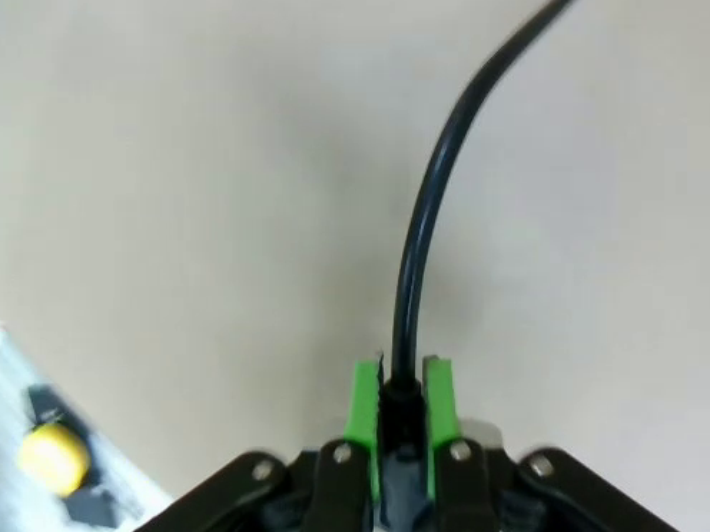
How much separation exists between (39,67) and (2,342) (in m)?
0.297

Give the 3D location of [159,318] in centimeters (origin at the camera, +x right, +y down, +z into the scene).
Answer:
(-9.0, 2.4, 22.6)

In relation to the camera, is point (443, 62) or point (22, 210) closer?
point (443, 62)

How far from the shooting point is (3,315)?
0.229m

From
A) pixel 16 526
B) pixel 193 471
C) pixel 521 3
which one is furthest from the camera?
pixel 16 526

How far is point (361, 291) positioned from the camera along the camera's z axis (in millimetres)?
220

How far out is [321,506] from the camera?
3.45 inches

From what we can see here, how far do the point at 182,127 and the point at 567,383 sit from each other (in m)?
0.208

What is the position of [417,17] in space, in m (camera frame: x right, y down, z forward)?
(0.024, -0.100, 0.193)

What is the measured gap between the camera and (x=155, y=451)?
0.242 meters

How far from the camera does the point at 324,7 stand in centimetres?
19.3

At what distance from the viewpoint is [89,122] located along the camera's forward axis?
20.8 centimetres

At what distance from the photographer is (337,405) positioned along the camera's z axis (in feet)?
0.763

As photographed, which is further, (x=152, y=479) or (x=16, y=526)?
(x=16, y=526)

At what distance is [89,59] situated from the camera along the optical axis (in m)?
0.201

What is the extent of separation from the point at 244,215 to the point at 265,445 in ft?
0.363

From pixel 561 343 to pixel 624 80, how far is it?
121mm

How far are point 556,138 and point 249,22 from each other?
0.137m

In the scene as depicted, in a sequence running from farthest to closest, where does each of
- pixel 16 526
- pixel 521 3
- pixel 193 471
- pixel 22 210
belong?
pixel 16 526 > pixel 193 471 > pixel 22 210 > pixel 521 3

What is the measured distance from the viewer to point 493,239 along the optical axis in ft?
0.696

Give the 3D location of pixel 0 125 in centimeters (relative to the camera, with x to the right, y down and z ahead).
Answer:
(-17.7, -6.8, 20.9)

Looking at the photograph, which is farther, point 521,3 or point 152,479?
point 152,479

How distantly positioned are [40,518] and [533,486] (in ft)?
1.808
